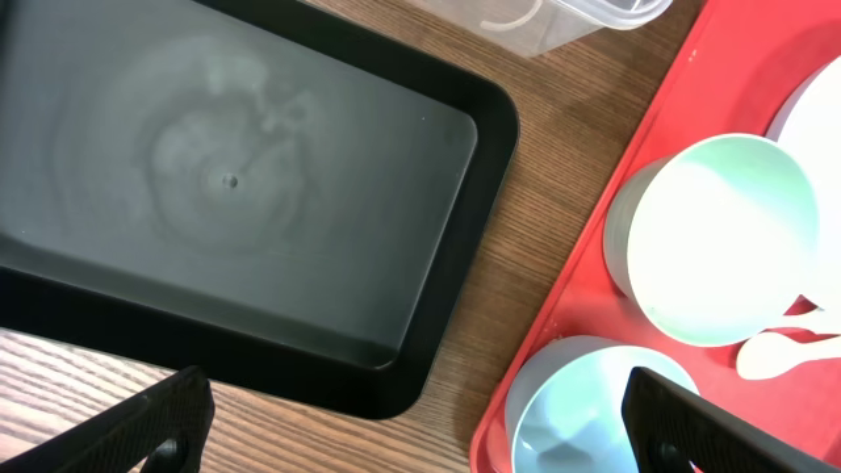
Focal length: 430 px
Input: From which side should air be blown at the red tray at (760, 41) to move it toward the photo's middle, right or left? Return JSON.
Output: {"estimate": "right"}
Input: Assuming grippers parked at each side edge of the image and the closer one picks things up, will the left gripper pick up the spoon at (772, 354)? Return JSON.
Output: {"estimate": "no"}
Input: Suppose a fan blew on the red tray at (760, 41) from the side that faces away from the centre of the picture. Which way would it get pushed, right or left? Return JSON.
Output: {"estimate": "left"}
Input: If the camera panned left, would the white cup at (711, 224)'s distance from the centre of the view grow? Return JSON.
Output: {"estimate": "yes"}
